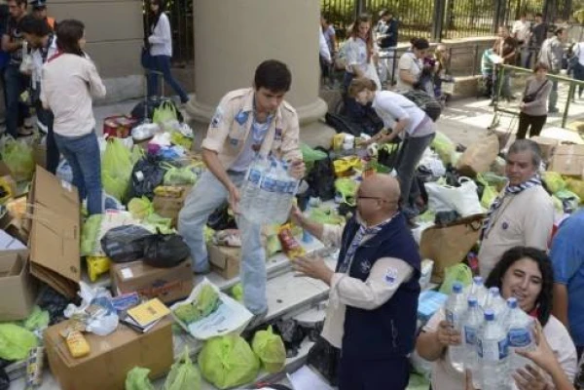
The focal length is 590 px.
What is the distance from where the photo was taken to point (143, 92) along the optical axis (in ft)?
32.9

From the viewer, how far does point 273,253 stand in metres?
5.06

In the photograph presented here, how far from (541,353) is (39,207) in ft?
11.9

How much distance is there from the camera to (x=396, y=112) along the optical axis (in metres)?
5.62

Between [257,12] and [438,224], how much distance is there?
2.81m

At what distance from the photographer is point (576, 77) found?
45.7 ft

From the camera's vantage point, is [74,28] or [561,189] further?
[561,189]

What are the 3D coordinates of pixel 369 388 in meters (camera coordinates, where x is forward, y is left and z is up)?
(2.98, -0.39, -0.98)

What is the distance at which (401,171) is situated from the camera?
231 inches

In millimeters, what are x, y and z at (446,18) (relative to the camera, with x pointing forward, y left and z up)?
(14906, -3924, 4494)

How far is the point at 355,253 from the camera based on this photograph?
9.18ft

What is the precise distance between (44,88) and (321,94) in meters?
5.55

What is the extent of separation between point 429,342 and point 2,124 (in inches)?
278

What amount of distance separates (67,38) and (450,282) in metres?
3.60

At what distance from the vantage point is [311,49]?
6.51 m

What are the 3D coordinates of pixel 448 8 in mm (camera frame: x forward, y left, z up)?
(14797, -3944, 4706)

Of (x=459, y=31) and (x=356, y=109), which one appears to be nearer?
(x=356, y=109)

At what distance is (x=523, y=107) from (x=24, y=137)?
6936mm

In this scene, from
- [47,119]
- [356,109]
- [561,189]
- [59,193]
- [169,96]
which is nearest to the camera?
[59,193]

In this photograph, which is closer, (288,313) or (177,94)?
(288,313)

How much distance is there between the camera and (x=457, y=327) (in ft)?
7.59

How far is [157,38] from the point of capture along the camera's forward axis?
878cm

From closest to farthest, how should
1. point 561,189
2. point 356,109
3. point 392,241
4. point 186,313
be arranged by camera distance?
point 392,241 → point 186,313 → point 561,189 → point 356,109
